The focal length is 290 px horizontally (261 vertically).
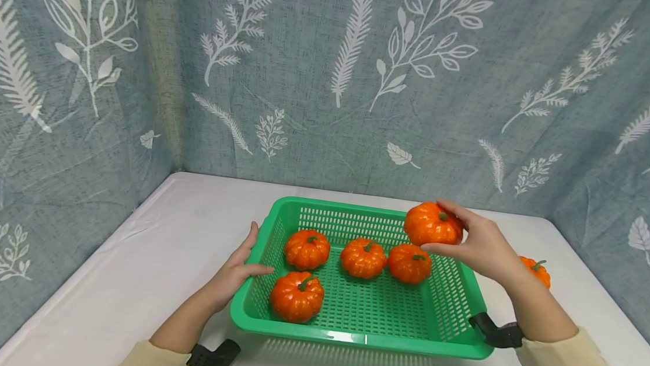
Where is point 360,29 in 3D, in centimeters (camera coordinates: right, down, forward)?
(6.0, -29.2, 48.1)

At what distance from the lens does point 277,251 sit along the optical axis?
1.723 feet

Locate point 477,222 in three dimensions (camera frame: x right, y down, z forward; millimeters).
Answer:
(197, 57, 364)

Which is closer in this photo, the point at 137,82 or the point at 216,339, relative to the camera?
the point at 216,339

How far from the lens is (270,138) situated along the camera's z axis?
0.655 metres

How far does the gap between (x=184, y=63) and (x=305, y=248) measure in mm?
457

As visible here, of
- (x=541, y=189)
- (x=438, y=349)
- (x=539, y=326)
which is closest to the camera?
(x=539, y=326)

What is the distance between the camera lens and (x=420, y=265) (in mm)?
515

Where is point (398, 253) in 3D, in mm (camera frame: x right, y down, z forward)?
(138, 147, 540)

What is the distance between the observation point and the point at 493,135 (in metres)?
0.607

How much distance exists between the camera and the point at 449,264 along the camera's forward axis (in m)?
0.509

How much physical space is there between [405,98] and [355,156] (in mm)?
184

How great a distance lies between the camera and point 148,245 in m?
0.553

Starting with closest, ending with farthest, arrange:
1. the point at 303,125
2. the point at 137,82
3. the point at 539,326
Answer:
the point at 539,326 → the point at 137,82 → the point at 303,125

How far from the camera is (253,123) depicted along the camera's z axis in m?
0.635

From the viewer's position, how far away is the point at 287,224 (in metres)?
0.552

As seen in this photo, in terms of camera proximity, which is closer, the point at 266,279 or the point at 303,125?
the point at 266,279

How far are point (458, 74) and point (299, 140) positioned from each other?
358 millimetres

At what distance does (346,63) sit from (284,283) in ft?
1.427

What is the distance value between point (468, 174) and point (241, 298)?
22.60 inches

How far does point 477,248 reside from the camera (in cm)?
34.5

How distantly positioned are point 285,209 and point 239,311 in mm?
206

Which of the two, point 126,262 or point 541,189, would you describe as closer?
point 126,262
